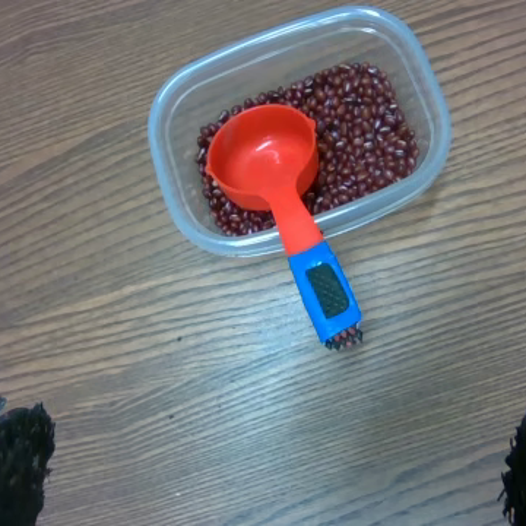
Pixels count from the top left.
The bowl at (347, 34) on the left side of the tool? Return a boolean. False
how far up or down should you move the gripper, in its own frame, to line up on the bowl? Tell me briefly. Just 7.7 centimeters up.
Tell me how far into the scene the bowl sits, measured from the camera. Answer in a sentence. It's roughly 27.3 centimeters from the lens.
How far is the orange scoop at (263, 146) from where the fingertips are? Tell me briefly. Around 23.1 centimeters, I'd say.
